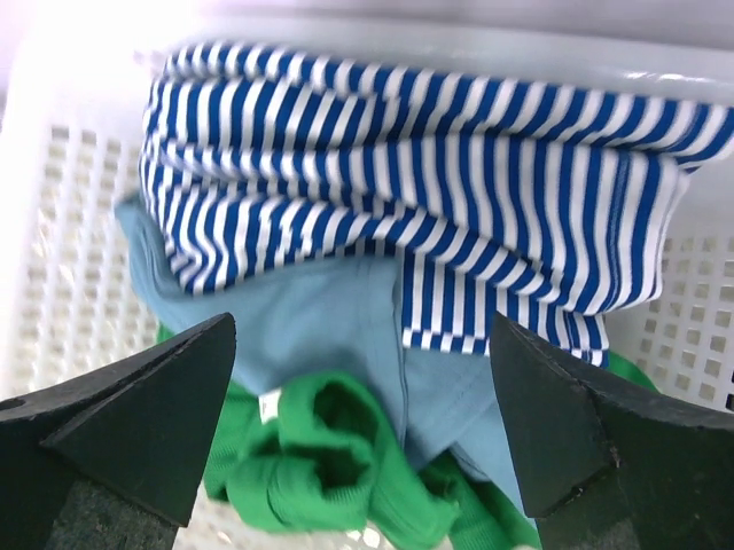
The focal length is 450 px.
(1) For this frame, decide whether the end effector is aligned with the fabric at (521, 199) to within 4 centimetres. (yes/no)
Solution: no
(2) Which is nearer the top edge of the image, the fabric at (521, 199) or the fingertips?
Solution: the fabric at (521, 199)
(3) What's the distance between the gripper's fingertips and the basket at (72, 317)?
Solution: about 18.4 centimetres
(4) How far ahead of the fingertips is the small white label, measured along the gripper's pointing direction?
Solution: about 0.9 centimetres
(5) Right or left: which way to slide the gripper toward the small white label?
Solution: left
